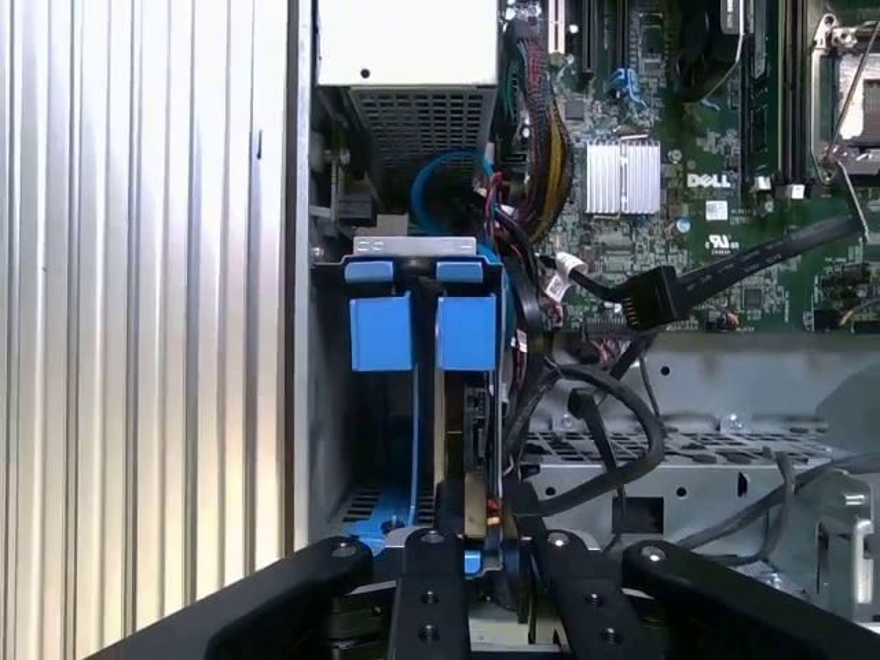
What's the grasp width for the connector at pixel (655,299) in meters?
0.014

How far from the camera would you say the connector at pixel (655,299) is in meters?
0.130

